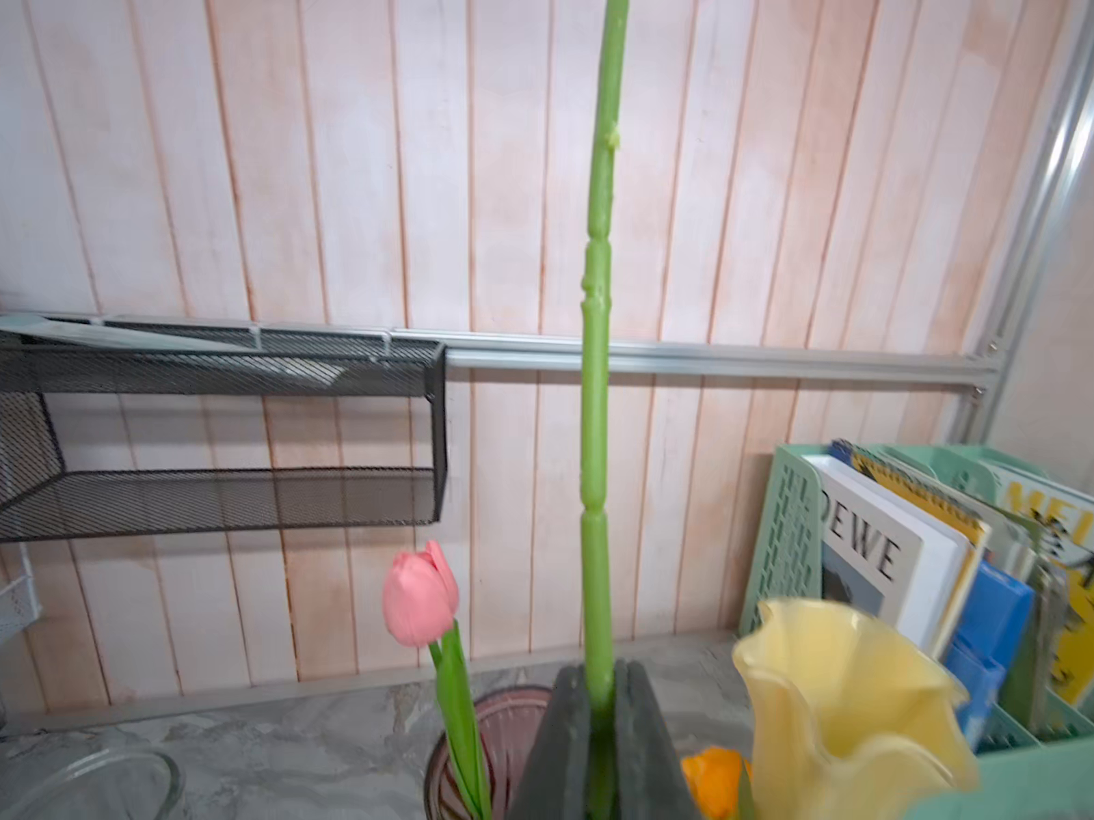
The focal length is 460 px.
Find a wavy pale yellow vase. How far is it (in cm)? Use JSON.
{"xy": [842, 687], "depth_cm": 36.3}
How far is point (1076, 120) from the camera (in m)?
0.55
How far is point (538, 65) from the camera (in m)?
0.44
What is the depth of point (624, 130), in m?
0.47
